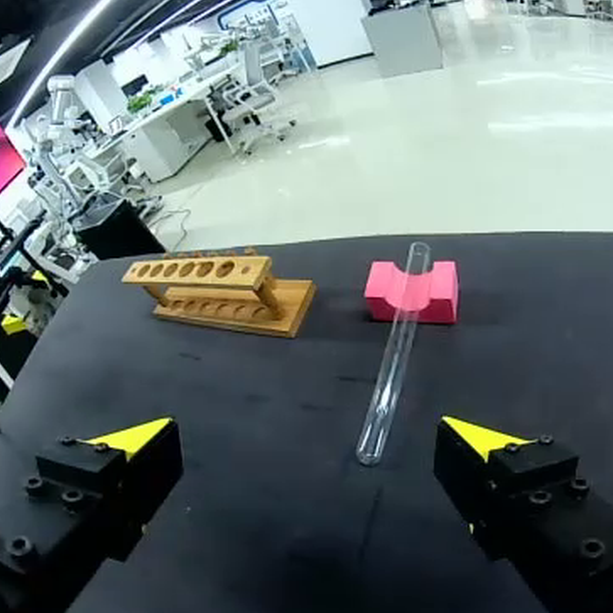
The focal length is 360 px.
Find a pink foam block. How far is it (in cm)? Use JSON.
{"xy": [431, 294], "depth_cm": 29.0}
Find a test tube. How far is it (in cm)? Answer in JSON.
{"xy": [401, 336], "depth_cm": 30.6}
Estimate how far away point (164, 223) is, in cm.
275.6
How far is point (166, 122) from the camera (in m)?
3.362
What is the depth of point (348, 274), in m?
0.393
